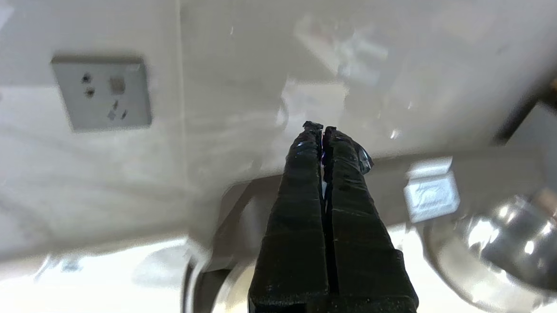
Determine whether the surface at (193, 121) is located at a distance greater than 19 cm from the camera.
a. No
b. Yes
b.
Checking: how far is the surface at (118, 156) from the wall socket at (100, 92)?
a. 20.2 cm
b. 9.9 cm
b.
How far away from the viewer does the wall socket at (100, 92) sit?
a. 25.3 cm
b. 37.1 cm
b.
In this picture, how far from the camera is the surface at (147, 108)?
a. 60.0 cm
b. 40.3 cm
b.
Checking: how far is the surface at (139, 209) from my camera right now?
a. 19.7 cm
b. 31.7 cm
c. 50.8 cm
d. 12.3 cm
c.
